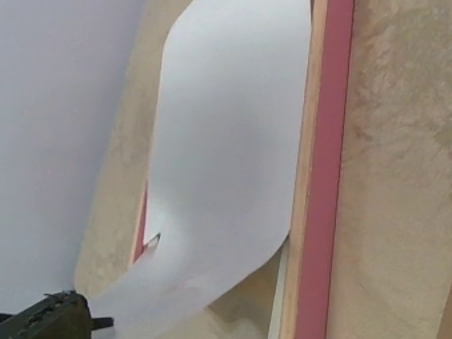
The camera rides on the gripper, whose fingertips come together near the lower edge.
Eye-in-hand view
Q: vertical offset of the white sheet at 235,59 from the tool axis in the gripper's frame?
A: It's 5.6 cm down in the gripper's frame.
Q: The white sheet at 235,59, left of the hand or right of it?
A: From what I can see, left.
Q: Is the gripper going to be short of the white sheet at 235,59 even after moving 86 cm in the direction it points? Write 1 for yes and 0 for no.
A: 0
